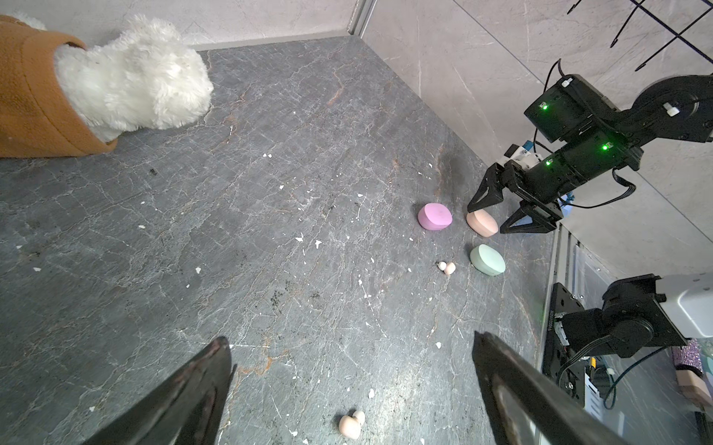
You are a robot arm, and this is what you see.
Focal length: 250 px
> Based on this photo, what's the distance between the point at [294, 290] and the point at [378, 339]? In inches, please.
about 4.5in
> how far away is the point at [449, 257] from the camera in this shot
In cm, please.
about 41.8cm
